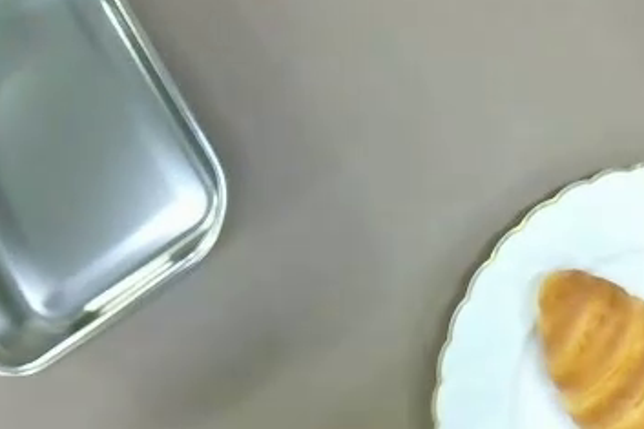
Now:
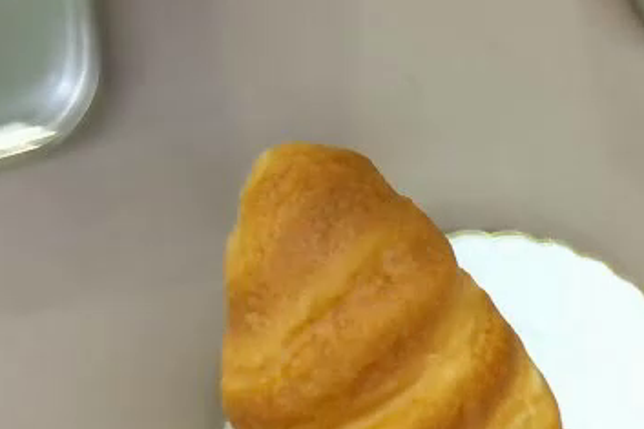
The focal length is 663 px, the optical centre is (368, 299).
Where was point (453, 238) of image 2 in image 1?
[563, 198]
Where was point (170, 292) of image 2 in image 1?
[349, 340]
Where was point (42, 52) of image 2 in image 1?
[150, 181]
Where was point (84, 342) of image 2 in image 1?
[289, 414]
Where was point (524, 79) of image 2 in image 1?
[560, 45]
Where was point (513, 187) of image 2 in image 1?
[589, 136]
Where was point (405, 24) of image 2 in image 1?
[448, 39]
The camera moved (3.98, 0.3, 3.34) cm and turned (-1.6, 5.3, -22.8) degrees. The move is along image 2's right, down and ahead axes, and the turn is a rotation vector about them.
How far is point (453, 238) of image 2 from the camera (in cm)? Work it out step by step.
In image 1: (563, 198)
Lens distortion: too large to triangulate
Depth ≈ 25.6 cm
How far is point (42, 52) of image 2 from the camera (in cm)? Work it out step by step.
In image 1: (150, 181)
Lens distortion: too large to triangulate
Depth ≈ 23.0 cm
